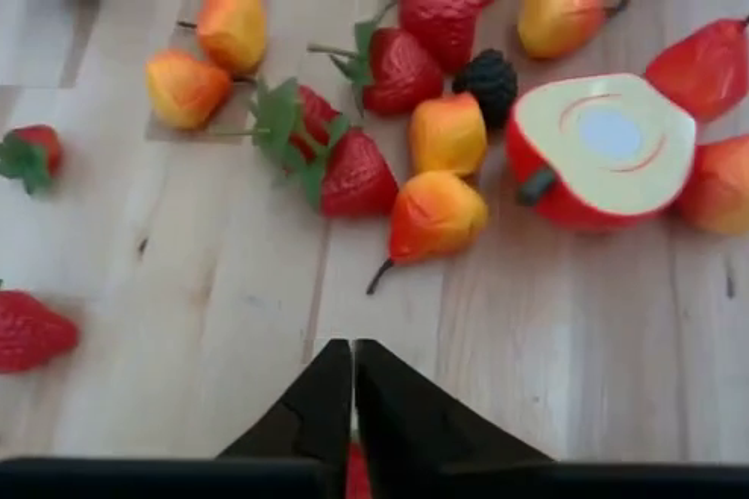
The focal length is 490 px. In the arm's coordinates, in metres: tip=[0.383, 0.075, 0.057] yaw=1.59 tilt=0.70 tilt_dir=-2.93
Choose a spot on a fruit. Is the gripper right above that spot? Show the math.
Fruit: at (431, 216)
Where the gripper would land: (369, 389)
Error right in the picture ≈ 0.023 m
Error up in the picture ≈ 0.053 m
Picture right, in the arm's axes = (cos(yaw), sin(yaw)) = (cos(1.59), sin(1.59)) = (-0.019, 1.000)
Picture up, in the arm's axes = (-sin(yaw), cos(yaw)) = (-1.000, -0.019)
Move = error right · picture right + error up · picture up = 0.023 · (-0.019, 1.000) + 0.053 · (-1.000, -0.019) = (-0.053, 0.022) m
Goal = tip + move = (0.383, 0.075) + (-0.053, 0.022) = (0.330, 0.097) m
Length of the move = √((-0.053)² + 0.022²) = 0.057 m
Lined up (within 0.02 m)? 0.057 ≥ 0.02, so no
